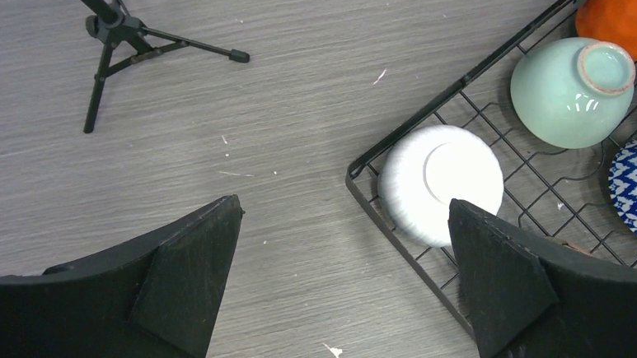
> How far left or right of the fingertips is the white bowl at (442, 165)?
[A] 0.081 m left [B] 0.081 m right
[B]
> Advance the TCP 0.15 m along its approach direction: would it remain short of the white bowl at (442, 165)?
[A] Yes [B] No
[B]
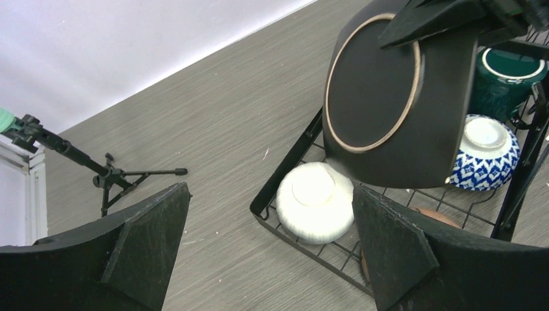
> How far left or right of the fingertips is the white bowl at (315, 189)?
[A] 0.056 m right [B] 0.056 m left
[A]
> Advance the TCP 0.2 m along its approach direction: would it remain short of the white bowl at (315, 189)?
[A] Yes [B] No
[B]
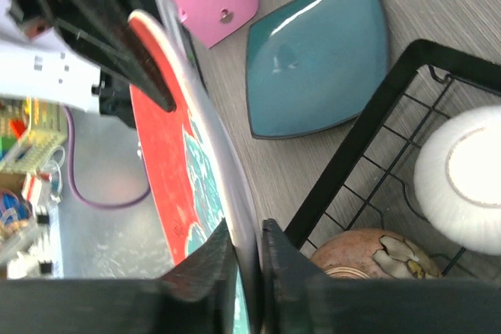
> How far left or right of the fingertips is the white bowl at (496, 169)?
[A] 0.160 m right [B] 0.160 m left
[A]
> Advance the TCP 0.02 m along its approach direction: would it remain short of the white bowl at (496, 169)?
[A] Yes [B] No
[A]
